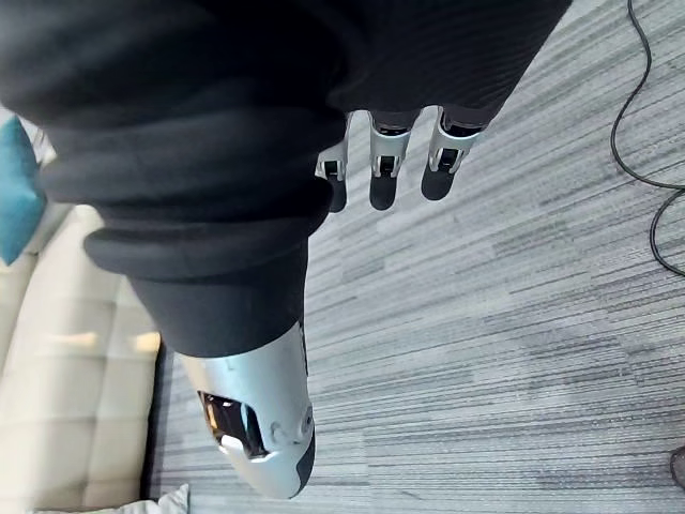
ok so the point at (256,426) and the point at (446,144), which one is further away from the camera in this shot point at (446,144)
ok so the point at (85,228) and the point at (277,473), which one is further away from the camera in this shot point at (85,228)
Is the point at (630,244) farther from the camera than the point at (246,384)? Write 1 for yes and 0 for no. 1
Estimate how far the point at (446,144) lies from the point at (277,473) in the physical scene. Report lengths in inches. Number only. 5.2
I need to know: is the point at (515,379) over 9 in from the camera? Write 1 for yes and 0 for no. 1
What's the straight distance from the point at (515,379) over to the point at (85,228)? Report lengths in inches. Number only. 59.6
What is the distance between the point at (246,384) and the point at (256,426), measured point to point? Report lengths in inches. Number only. 0.4
